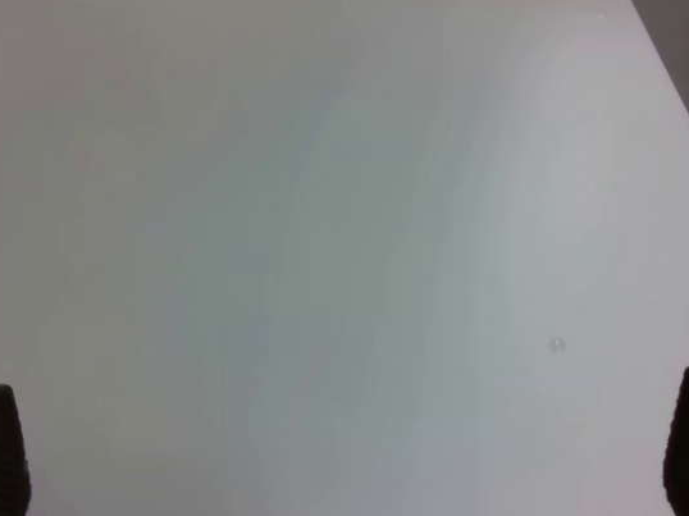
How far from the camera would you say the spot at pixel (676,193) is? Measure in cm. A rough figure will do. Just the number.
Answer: 44
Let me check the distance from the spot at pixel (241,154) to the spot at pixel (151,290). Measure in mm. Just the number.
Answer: 105
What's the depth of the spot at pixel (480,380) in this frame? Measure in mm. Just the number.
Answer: 369
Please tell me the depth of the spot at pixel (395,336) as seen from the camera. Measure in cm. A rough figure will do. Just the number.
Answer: 38
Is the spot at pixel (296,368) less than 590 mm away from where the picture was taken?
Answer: Yes.
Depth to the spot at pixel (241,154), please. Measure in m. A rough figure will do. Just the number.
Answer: 0.45
